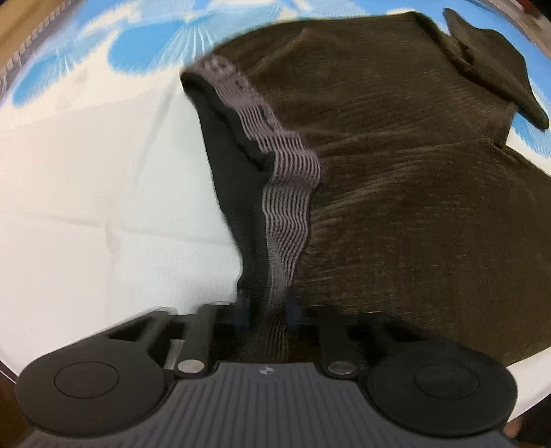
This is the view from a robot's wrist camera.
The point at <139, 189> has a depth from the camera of 9.3 inches.
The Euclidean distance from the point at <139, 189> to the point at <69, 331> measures 6.9 inches.
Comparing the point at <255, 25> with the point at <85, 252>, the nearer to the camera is the point at <85, 252>.
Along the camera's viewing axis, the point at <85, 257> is 8.6 inches out.
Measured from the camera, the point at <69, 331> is 7.8 inches away.
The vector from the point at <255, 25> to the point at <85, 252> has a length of 15.2 inches.
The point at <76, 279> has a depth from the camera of 8.4 inches.
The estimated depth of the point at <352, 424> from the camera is 1.6 inches.
